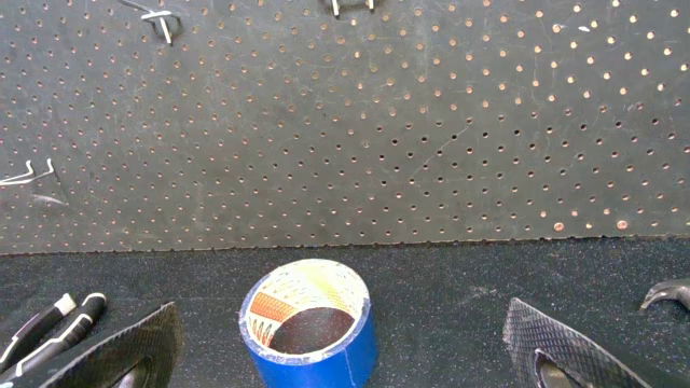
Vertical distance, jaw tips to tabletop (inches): 6.0
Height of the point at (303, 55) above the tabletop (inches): 7.3
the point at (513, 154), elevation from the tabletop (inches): 3.4
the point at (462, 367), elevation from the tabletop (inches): 0.0
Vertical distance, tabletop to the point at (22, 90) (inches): 7.4
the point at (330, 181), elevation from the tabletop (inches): 2.8
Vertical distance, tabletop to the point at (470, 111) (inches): 4.9
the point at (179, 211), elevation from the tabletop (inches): 1.9
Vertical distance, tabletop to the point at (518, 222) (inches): 0.9
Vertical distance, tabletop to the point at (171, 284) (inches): 0.0
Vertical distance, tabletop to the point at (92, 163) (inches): 4.3
